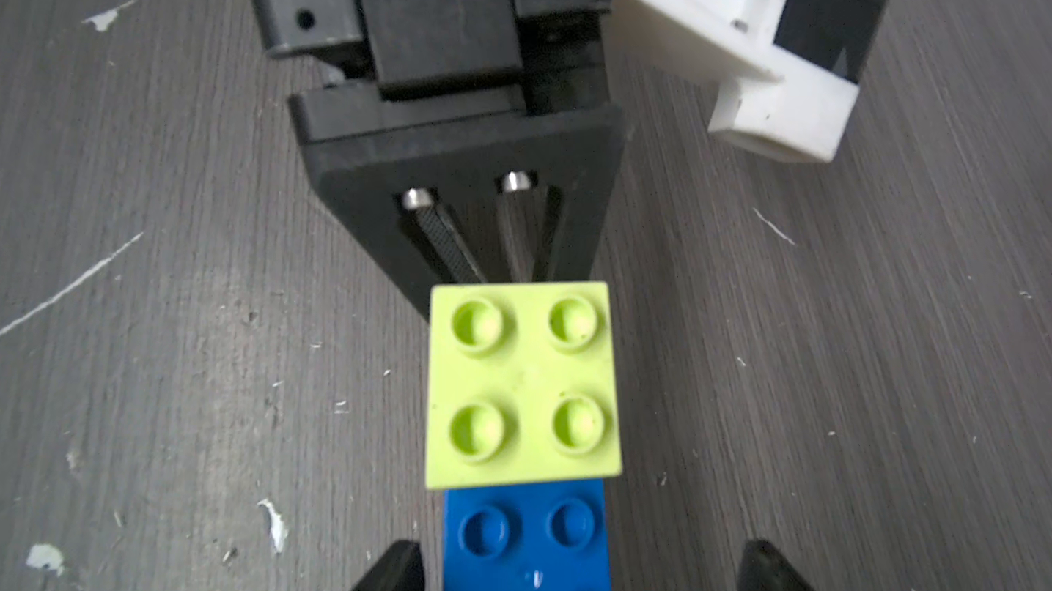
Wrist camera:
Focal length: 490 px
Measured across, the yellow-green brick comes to 3.2 centimeters.
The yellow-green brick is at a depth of 8.5 centimeters.
